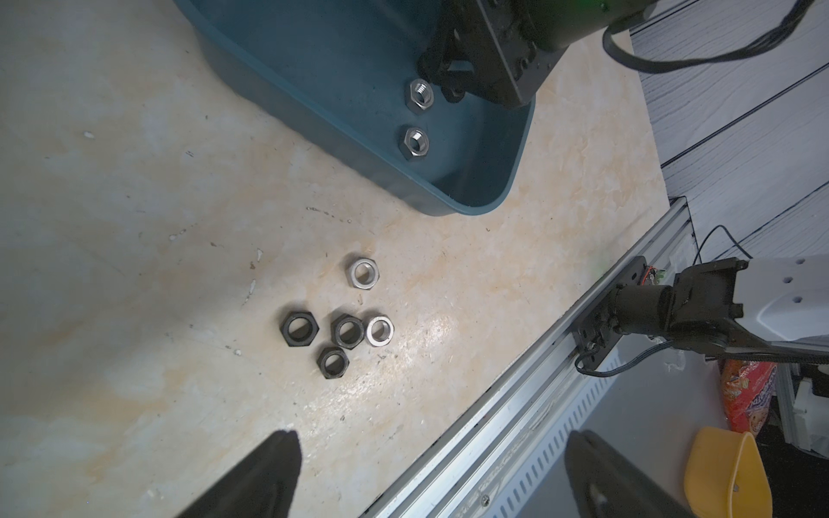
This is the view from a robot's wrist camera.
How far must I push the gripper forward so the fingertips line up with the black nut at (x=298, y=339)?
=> 4.1 inches
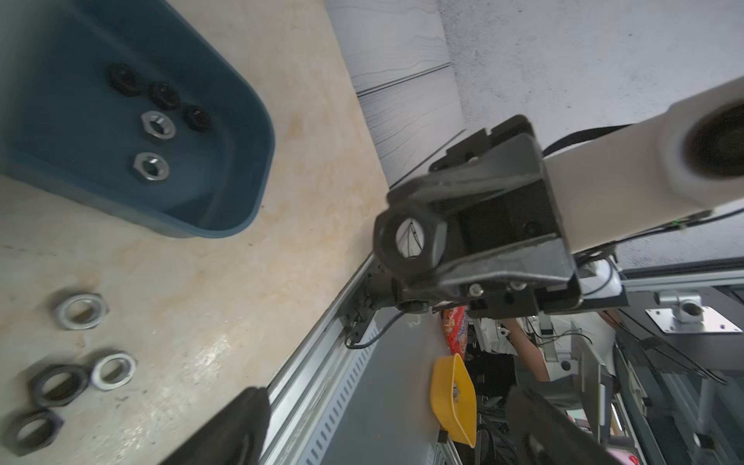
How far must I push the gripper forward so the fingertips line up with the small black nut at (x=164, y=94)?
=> 8.5 inches
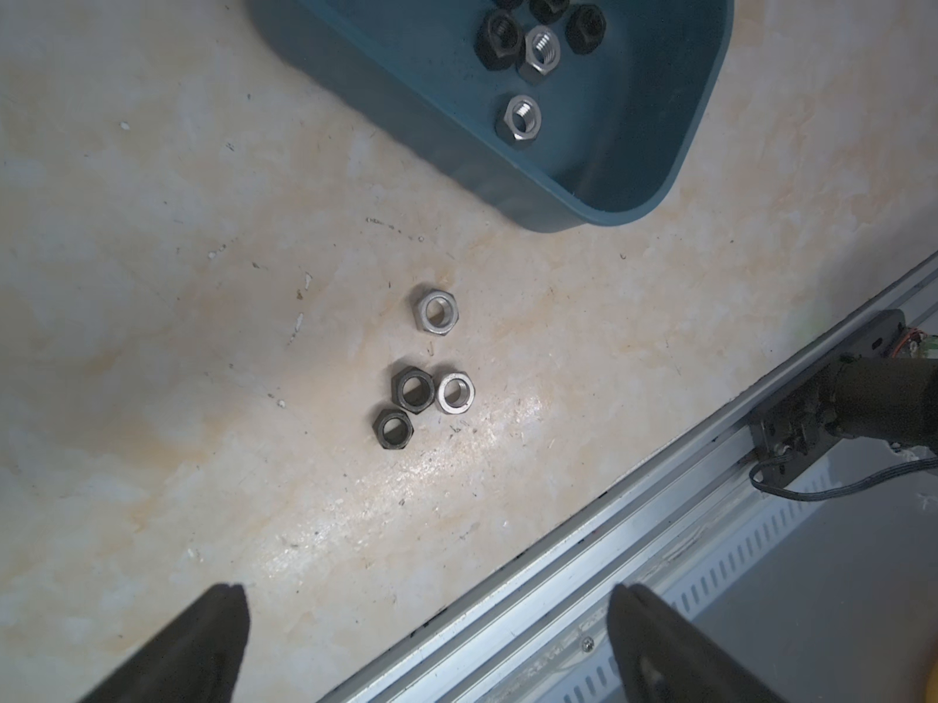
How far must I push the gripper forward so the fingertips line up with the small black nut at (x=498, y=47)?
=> 8.3 inches
